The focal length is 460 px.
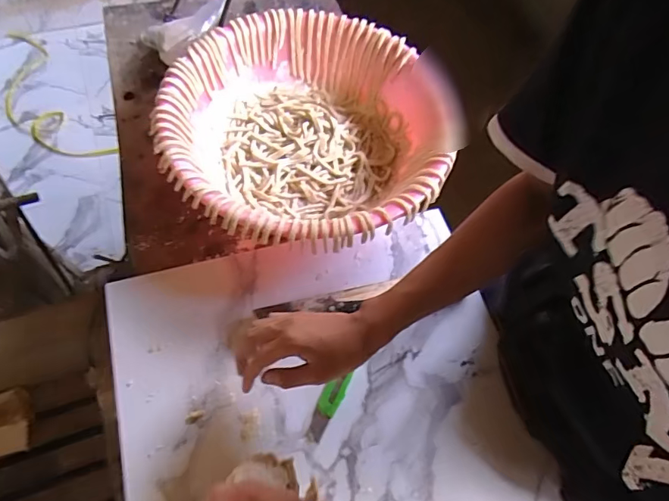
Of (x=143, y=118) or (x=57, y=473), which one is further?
(x=57, y=473)

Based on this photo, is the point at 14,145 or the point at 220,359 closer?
the point at 220,359

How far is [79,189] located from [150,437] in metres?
1.37

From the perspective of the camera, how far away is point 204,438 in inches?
21.27

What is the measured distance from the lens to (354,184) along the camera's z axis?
72.9 centimetres

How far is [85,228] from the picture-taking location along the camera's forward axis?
1537 mm

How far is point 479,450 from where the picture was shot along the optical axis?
578mm

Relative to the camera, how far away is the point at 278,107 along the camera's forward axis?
772 millimetres

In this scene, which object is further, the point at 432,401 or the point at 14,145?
the point at 14,145

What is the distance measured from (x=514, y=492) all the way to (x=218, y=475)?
1.113ft

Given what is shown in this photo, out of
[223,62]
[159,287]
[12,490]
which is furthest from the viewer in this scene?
[12,490]

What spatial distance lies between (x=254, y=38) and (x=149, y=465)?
2.093 feet

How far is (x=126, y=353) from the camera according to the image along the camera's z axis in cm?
57.1

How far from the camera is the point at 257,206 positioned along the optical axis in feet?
2.28

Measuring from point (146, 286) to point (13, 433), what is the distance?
1.600 feet

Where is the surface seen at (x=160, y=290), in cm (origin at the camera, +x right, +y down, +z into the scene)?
(-23.7, 5.3, 61.6)

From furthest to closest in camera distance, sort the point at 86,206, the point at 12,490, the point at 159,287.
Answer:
the point at 86,206 > the point at 12,490 > the point at 159,287

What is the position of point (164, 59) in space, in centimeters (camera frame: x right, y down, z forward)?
(-30.5, -34.4, 79.9)

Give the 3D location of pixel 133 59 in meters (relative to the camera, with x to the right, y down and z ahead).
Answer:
(-0.373, -0.356, 0.824)

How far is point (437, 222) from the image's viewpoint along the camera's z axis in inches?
28.19

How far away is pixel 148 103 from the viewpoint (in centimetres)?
78.1

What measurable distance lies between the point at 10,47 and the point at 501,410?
235.2 centimetres

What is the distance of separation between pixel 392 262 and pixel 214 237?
26.2 centimetres
